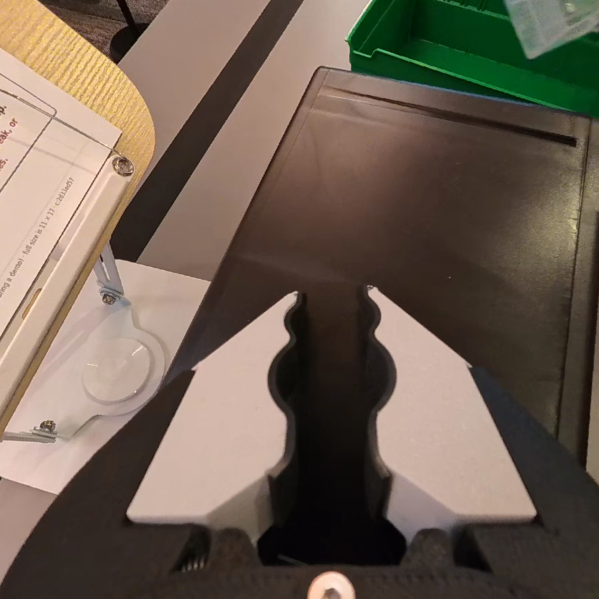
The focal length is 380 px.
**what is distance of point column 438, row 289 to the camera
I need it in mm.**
About 155 mm from the camera.

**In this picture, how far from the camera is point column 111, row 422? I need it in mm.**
Approximately 359 mm.

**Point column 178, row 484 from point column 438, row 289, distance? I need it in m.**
Just about 0.125 m.

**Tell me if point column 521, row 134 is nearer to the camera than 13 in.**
yes

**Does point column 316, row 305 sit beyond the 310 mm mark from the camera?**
no

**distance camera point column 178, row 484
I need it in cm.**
The camera is 6.7 cm from point column 178, row 484.

